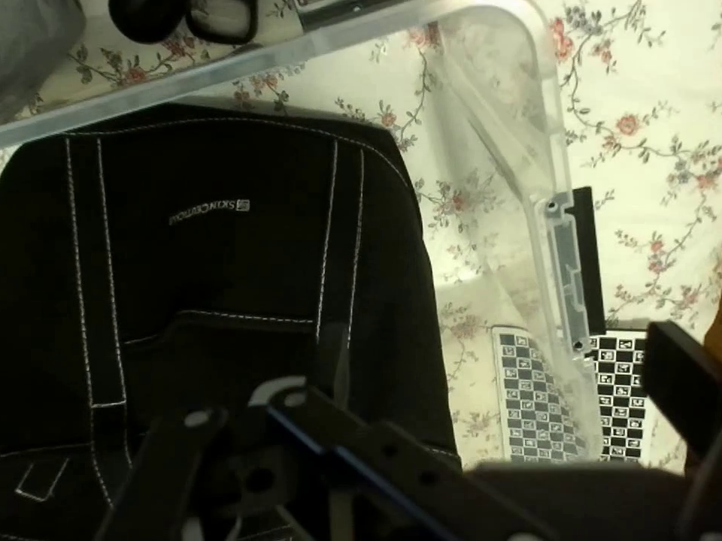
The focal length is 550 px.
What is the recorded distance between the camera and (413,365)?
39.3cm

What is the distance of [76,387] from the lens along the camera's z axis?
443 mm

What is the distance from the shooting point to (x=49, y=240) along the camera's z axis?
467 mm

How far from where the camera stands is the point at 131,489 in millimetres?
90

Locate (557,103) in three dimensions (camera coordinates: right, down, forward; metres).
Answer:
(0.101, -0.086, 0.277)

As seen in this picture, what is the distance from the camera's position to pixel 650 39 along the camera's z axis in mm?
485

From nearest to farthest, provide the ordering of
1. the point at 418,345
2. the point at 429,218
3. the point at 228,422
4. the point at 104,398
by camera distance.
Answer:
1. the point at 228,422
2. the point at 418,345
3. the point at 104,398
4. the point at 429,218

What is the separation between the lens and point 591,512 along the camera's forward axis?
0.272 feet

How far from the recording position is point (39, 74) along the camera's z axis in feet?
1.619

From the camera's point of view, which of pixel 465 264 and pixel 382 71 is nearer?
pixel 382 71

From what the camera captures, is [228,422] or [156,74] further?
[156,74]

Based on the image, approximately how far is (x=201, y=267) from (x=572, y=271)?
271 mm

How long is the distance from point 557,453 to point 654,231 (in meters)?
0.345

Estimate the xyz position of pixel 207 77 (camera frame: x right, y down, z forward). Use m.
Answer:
(-0.073, -0.093, 0.272)

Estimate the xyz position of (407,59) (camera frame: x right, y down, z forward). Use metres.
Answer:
(0.044, -0.199, 0.521)

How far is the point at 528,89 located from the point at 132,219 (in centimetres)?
35.0

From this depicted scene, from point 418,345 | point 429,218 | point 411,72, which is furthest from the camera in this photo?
point 429,218

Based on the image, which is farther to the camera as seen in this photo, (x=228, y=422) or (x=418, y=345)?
(x=418, y=345)

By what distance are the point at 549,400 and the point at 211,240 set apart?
0.499 meters

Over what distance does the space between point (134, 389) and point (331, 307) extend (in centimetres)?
17.5

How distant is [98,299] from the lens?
0.462 m

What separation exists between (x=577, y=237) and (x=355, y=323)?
0.169m

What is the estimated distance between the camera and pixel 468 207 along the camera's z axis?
60.1cm
